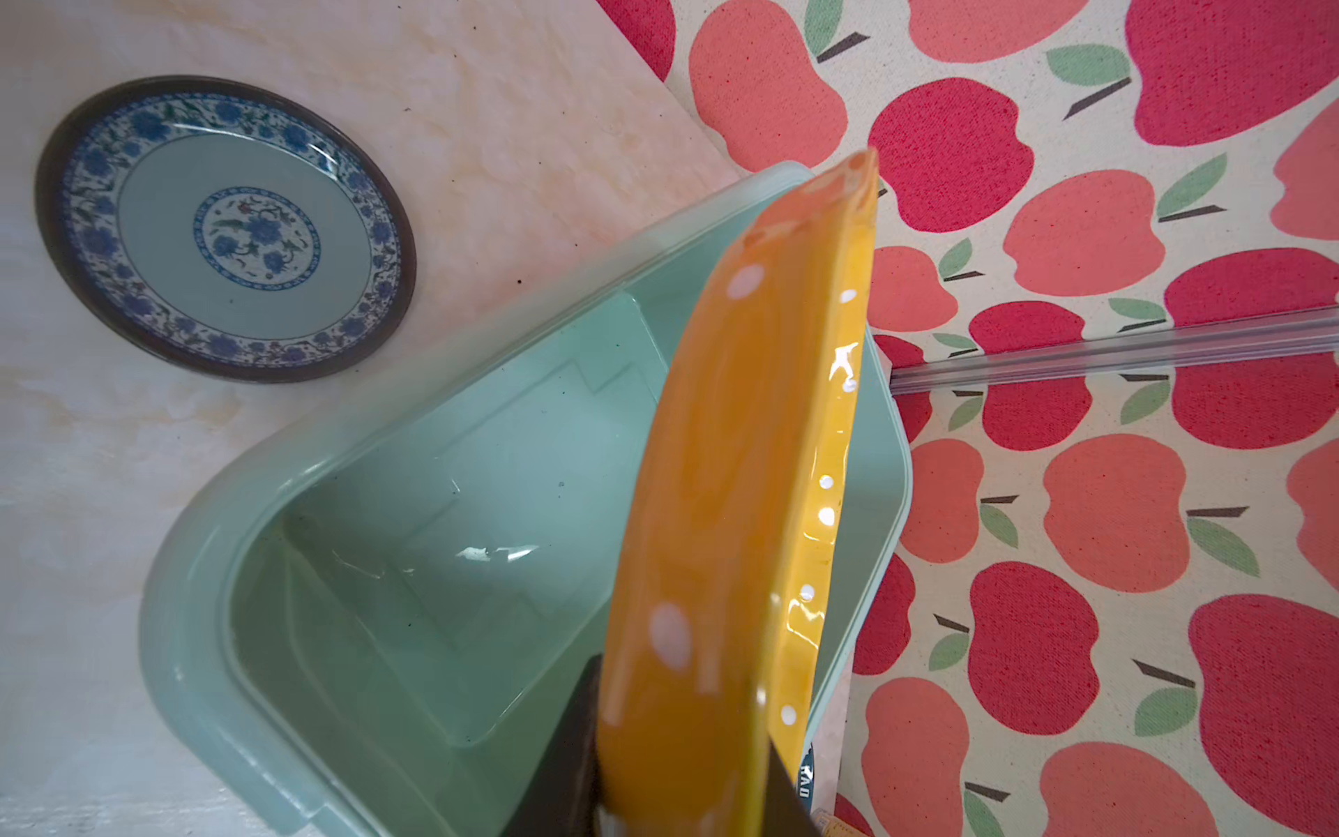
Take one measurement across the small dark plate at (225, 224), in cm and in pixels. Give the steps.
Real span ≈ 14.8 cm
Edge pixels: (177, 363), (273, 94)
Span in the image = sqrt((273 - 177)^2 + (363 - 94)^2) = 286 px
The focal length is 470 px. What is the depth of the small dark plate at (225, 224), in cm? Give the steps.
Distance from the camera = focal length * real span / span in the image = 470 * 14.8 / 286 = 24.3 cm
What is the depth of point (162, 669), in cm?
10.1
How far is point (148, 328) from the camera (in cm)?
22.8
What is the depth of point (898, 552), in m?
0.743
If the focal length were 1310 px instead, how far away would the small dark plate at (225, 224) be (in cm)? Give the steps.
Distance from the camera = focal length * real span / span in the image = 1310 * 14.8 / 286 = 67.8 cm
